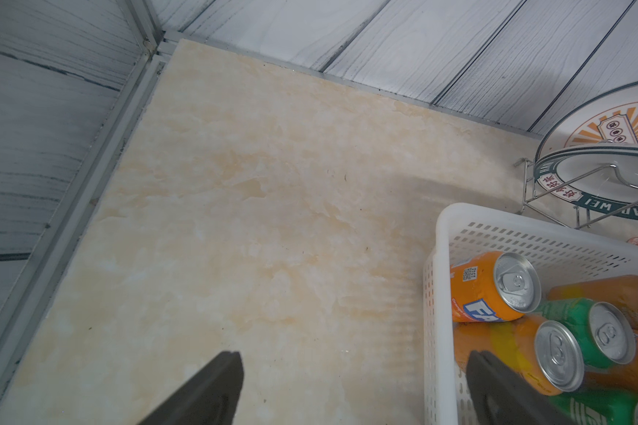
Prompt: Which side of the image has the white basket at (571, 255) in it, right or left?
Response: Right.

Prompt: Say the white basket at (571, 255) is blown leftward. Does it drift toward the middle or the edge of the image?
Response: The middle.

